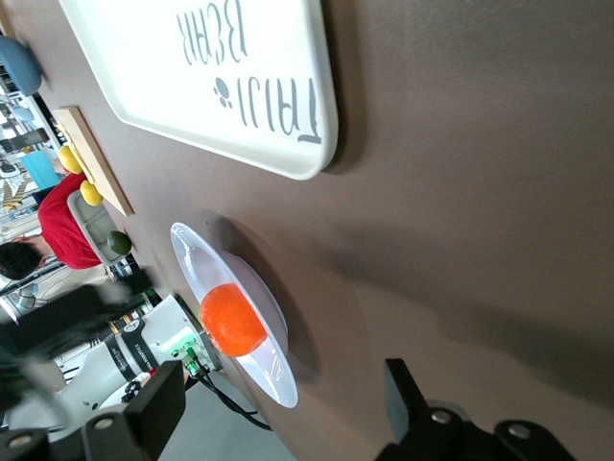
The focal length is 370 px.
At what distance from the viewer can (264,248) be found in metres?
0.312

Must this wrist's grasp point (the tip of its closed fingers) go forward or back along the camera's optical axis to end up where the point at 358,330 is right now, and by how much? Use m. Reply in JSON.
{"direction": "forward", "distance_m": 0.087}

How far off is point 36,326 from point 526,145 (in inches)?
12.74

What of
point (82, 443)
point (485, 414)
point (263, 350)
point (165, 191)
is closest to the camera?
point (82, 443)

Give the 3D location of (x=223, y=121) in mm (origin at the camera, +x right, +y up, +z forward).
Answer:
(-58, 74, 248)

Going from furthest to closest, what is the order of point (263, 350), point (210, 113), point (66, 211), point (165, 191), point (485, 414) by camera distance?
1. point (66, 211)
2. point (165, 191)
3. point (263, 350)
4. point (210, 113)
5. point (485, 414)

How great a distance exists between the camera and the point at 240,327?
345 millimetres

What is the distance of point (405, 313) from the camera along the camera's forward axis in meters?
0.198

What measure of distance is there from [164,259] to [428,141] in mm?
745

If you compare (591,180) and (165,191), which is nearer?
(591,180)

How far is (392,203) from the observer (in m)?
0.165

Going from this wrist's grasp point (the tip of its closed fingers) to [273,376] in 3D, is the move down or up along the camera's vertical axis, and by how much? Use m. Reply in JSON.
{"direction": "down", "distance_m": 0.094}

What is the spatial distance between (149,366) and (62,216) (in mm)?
1259

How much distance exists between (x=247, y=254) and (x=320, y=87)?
0.223 m

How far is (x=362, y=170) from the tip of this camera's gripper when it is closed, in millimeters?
95

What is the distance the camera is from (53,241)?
5.780 ft

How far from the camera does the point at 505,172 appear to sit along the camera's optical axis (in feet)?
0.387

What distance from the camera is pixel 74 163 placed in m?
1.041

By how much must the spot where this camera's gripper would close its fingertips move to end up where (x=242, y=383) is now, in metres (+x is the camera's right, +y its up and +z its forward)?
(-0.133, -0.265, 0.630)

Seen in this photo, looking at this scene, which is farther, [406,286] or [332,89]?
[406,286]

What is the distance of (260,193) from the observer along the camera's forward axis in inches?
10.45

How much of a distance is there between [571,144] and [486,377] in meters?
0.117

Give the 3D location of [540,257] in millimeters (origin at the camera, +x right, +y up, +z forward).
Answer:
(77, -9, 122)

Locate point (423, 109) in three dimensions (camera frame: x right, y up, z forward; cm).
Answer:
(4.0, 4.3, 13.0)

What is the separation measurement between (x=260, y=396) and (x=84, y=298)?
476 millimetres

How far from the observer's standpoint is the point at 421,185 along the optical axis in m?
0.147

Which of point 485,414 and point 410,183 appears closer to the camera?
point 410,183
